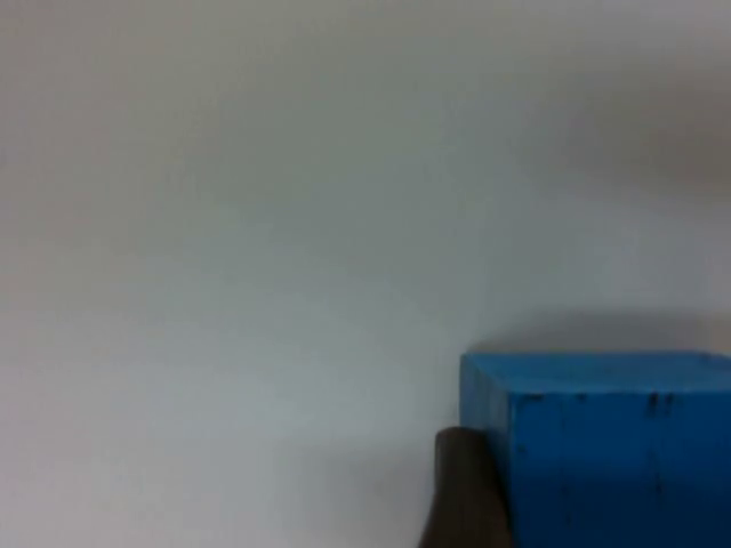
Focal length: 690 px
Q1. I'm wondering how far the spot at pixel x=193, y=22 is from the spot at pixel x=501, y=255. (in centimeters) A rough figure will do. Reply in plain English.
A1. The spot at pixel x=193, y=22 lies at a distance from the spot at pixel x=501, y=255 of about 8 centimetres.

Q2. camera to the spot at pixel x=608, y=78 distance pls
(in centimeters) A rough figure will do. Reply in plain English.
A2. The estimated depth of the spot at pixel x=608, y=78 from the camera is 14 centimetres.

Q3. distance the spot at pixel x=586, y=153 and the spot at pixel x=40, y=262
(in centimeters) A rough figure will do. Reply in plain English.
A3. The real-world distance between the spot at pixel x=586, y=153 and the spot at pixel x=40, y=262 is approximately 11 centimetres.

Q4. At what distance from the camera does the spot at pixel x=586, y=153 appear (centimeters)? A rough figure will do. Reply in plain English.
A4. The range from the camera to the spot at pixel x=586, y=153 is 14 centimetres.

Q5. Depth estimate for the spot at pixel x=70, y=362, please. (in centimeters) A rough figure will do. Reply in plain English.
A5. From the lens, the spot at pixel x=70, y=362 is about 14 centimetres away.

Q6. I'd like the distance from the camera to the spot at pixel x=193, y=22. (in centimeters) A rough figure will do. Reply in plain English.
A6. The camera's distance to the spot at pixel x=193, y=22 comes out to 14 centimetres.

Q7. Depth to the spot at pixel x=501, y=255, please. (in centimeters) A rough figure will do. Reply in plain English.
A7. Along the camera's viewing axis, the spot at pixel x=501, y=255 is 14 centimetres out.

